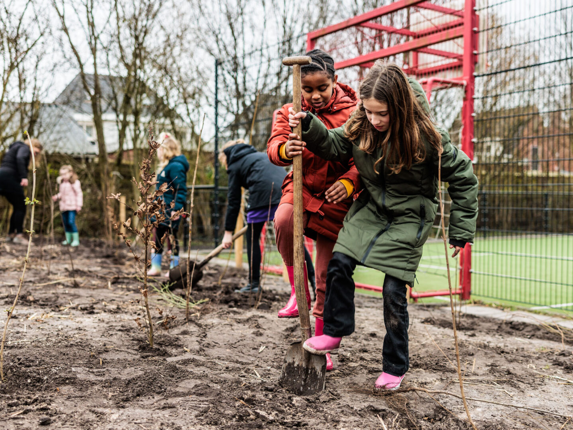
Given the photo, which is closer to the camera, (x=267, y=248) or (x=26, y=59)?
(x=267, y=248)

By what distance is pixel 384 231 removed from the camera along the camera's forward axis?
2521 millimetres

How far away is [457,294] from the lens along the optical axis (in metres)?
5.38

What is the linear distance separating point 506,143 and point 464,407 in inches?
167

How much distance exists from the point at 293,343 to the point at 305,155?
0.96 meters

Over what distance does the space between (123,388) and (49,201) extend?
10090mm

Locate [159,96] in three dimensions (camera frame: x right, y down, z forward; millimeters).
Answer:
(-3002, -2808, 13014)

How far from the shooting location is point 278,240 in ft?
10.3

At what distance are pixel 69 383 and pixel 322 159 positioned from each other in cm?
160

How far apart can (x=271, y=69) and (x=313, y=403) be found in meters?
9.85

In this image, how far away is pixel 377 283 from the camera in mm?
6966

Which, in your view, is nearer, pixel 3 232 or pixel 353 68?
pixel 353 68

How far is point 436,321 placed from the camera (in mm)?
4363

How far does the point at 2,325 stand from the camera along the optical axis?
11.2ft

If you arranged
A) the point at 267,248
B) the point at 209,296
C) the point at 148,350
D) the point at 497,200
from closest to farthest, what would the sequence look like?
1. the point at 148,350
2. the point at 209,296
3. the point at 267,248
4. the point at 497,200

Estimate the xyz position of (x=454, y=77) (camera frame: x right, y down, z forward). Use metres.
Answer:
(1.85, -1.52, 5.99)

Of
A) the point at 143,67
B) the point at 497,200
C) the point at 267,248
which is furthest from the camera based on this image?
the point at 143,67

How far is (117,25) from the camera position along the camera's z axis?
1213 centimetres

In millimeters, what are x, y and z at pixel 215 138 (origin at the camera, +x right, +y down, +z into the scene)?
(-1040, -1130, 8098)

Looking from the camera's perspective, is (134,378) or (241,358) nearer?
(134,378)

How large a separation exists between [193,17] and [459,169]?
1180 centimetres

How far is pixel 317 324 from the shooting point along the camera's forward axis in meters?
2.95

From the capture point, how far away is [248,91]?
11.7m
